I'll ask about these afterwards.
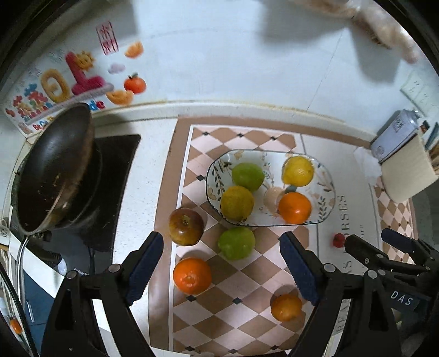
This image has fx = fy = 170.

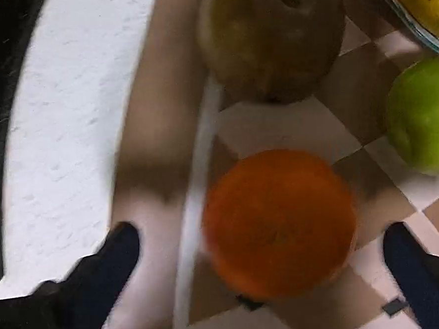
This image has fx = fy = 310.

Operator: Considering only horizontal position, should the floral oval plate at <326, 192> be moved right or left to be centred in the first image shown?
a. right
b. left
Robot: b. left
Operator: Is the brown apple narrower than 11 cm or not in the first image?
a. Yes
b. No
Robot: a. Yes
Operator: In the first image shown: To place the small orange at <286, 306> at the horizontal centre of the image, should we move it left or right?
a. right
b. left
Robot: b. left
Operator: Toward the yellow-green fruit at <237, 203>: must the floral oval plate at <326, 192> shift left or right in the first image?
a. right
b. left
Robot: b. left
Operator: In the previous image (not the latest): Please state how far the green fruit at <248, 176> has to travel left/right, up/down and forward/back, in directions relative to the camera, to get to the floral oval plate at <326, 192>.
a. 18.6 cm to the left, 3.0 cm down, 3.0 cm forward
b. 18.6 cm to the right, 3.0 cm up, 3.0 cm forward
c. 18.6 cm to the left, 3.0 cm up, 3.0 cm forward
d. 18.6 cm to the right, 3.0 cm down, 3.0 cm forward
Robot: d. 18.6 cm to the right, 3.0 cm down, 3.0 cm forward
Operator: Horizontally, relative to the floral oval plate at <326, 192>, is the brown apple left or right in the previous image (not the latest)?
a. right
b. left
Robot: b. left
